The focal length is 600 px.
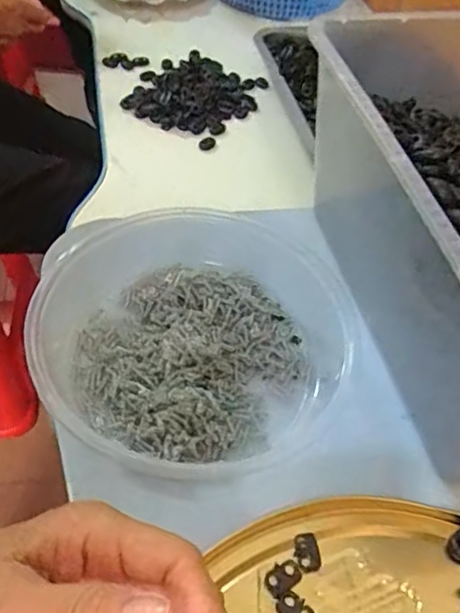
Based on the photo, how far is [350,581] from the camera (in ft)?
1.02

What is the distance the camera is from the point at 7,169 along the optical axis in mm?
810

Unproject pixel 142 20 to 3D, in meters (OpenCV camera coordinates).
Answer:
(-0.133, -0.432, 0.890)

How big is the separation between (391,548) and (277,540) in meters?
0.06

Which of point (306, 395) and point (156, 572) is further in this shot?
point (306, 395)

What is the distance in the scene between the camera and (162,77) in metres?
0.74

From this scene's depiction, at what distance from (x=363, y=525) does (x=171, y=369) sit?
137 millimetres

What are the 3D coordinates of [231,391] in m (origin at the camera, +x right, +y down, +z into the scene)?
(0.001, 0.052, 0.364)

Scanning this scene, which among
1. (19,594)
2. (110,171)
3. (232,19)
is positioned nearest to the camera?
(19,594)

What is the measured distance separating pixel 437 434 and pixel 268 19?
744 mm

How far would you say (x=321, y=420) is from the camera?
0.37 meters

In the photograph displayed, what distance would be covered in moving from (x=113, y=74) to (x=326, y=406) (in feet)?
1.80

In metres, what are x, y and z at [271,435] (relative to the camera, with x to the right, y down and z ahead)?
(0.025, 0.077, 0.359)

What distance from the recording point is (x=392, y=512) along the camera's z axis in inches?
12.92

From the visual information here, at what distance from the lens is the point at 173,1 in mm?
893

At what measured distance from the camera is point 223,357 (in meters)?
0.37

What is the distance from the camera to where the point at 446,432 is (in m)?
0.34

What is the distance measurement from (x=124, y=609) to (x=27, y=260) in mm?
1178

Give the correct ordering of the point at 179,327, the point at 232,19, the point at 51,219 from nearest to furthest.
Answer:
the point at 179,327, the point at 51,219, the point at 232,19

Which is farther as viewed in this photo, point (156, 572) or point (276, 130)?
point (276, 130)

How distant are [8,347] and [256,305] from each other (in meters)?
0.77

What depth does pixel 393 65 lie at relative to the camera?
1.973 ft

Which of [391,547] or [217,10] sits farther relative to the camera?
[217,10]
